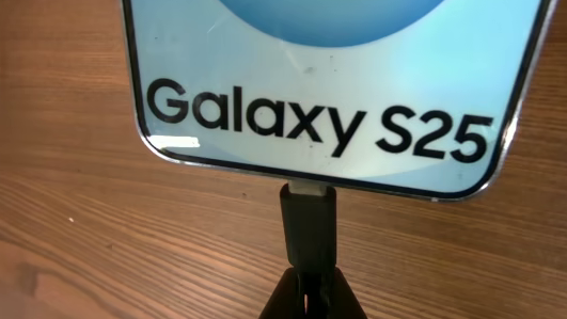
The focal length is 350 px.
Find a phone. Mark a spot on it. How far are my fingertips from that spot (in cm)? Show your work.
Where the fingertips would meet: pixel (313, 282), depth ≈ 9.5 cm
Phone: pixel (334, 75), depth ≈ 5.7 cm
Ahead = object depth − fingertip depth = 5.7 − 9.5 = -3.8 cm
Right of the fingertips ≈ 0.4 cm
Down from the fingertips ≈ -4.8 cm
Straight-line distance = √(ahead² + right² + down²) = √((-3.8)² + 0.4² + (-4.8)²) = 6.1 cm
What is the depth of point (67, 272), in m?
0.401
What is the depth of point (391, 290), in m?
0.250
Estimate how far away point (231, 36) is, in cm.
5.8
